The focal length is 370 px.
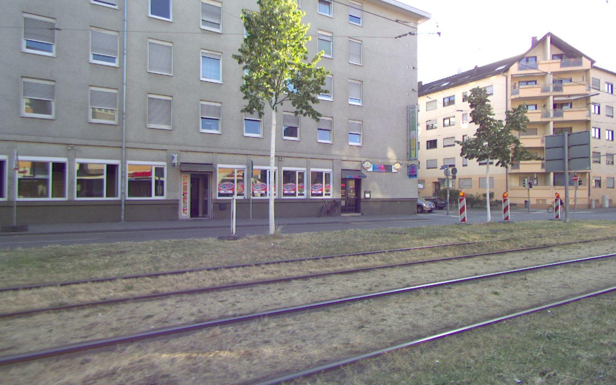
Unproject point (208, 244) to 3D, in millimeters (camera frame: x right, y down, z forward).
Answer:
(-2577, 1278, 9516)

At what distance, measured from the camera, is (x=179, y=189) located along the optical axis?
1942cm

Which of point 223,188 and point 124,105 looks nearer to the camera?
point 124,105

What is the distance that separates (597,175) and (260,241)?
1928 inches

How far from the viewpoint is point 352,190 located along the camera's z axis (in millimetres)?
25918

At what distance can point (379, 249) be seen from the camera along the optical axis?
918cm

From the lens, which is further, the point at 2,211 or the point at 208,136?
the point at 208,136

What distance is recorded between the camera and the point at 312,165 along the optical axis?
23423mm

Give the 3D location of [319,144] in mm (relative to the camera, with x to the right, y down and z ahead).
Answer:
(755, -2986, 23669)

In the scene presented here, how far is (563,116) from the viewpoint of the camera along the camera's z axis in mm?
40237

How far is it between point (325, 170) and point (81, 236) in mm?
14843

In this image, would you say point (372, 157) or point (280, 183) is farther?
point (372, 157)

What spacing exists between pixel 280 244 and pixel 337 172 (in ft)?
50.4

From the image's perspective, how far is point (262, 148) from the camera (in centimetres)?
2158

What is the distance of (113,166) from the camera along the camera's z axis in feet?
60.0

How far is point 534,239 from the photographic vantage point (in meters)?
11.3

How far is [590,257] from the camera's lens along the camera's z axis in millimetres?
8227

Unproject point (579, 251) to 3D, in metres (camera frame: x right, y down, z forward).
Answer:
(6.77, 1.40, 9.11)

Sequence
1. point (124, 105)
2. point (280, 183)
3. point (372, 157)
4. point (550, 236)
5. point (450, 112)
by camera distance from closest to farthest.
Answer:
point (550, 236) → point (124, 105) → point (280, 183) → point (372, 157) → point (450, 112)

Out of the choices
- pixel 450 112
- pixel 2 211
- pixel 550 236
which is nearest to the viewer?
pixel 550 236

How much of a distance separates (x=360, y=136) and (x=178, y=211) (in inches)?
514

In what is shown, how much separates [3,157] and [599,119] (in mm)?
56049

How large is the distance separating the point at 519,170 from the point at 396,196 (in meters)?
25.0
